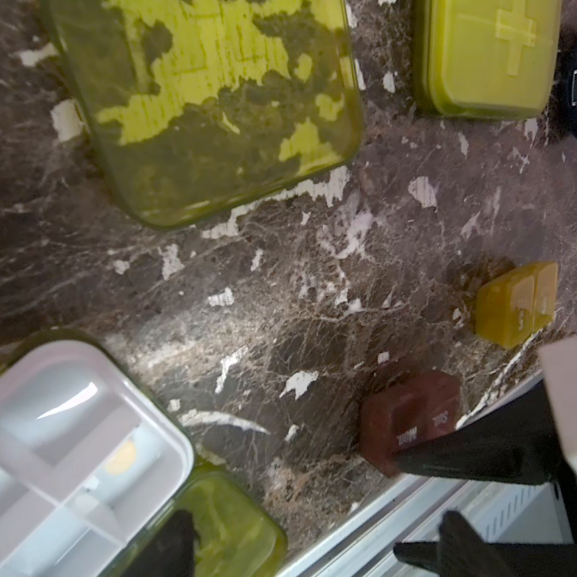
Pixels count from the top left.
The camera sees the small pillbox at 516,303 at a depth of 0.247 m.
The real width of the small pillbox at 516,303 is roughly 0.066 m.
